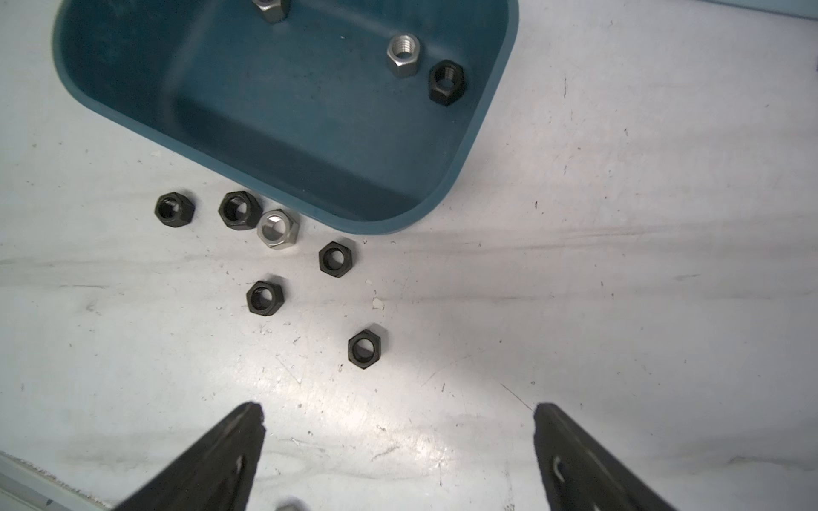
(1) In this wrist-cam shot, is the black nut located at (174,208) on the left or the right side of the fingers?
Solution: left
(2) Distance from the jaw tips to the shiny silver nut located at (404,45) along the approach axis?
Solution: 19.2 cm
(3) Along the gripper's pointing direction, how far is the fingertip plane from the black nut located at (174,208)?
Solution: 14.4 cm
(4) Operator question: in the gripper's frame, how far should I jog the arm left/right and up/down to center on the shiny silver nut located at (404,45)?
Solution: right 0.2 cm / up 12.4 cm
